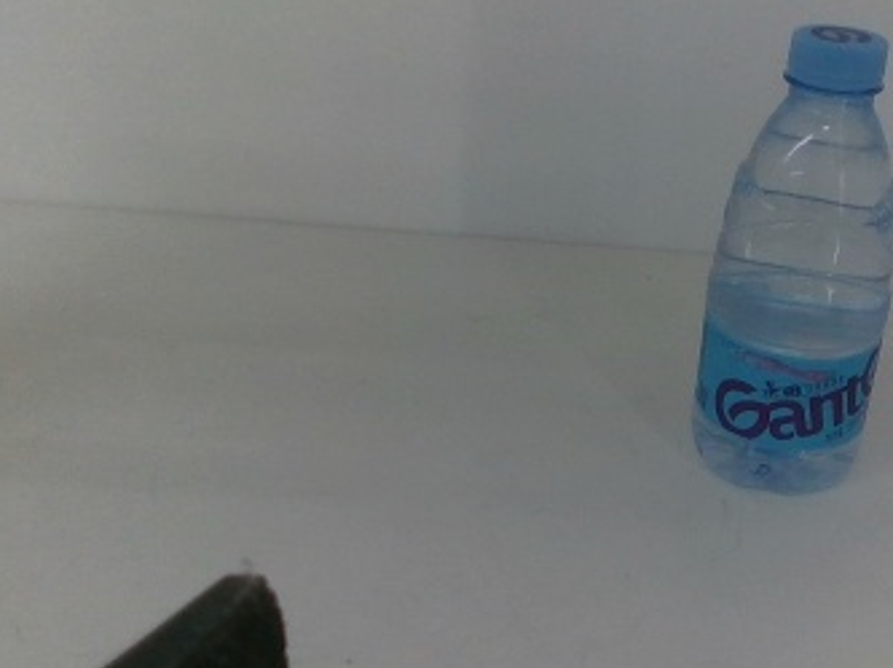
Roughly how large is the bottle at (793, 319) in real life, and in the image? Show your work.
Real size ≈ 16.1 cm
Endpoints: (760, 486), (851, 31)
Size in pixels = √((851 - 760)² + (486 - 31)²) = 464 px
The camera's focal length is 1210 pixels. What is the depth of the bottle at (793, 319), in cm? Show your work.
Depth = focal length · real size / size in pixels = 1210 · 16.1 / 464 = 42.0 cm
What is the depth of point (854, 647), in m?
0.373
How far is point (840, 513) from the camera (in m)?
0.438
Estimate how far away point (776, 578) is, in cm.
40.0
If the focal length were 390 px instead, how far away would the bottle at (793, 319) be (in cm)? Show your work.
Depth = focal length · real size / size in pixels = 390 · 16.1 / 464 = 13.5 cm
